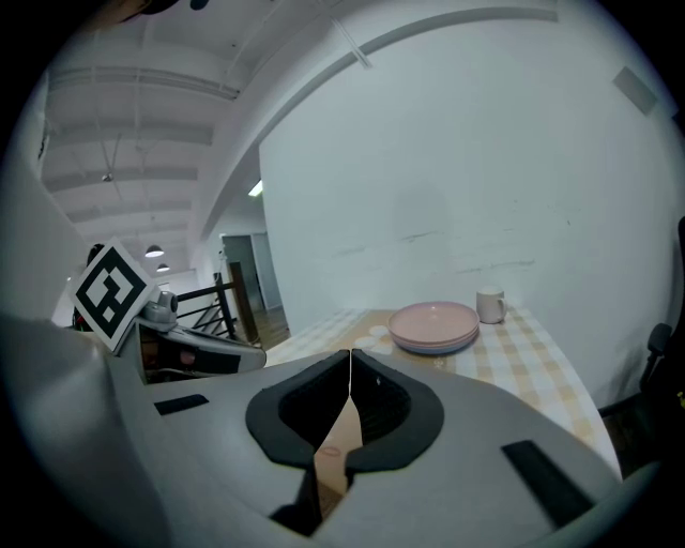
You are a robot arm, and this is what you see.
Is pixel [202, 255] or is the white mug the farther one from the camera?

pixel [202, 255]

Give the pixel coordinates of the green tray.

not in view

